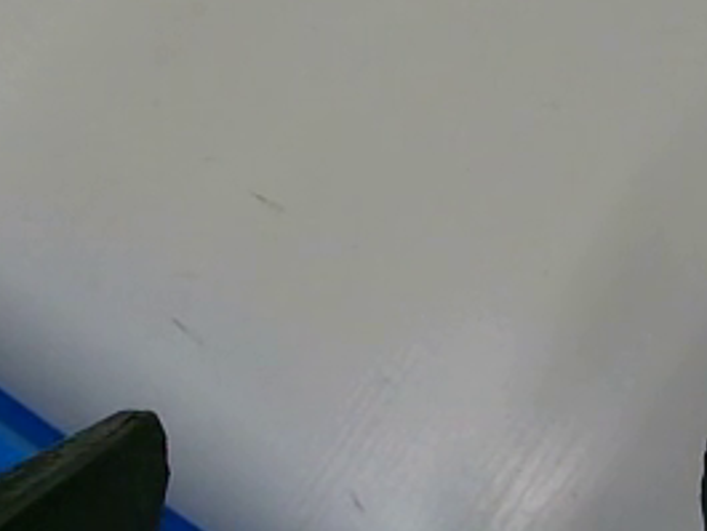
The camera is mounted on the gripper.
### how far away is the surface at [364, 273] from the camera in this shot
roughly 44.3cm

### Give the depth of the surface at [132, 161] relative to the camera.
roughly 47.7cm

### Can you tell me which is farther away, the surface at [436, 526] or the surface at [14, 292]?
the surface at [14, 292]

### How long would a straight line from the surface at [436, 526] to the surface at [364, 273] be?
roughly 10.9cm

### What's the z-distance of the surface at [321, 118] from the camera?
roughly 46.3cm

